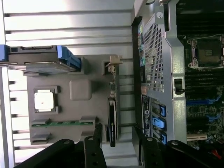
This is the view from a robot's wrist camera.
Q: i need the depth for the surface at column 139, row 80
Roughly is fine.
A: About 32 centimeters.
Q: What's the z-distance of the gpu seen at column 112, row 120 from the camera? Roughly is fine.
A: About 26 centimeters.
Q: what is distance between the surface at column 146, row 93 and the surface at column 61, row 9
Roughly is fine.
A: About 28 centimeters.
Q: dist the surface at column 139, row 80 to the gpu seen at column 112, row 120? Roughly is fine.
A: About 12 centimeters.
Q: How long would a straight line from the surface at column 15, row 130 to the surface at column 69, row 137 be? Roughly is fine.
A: About 13 centimeters.
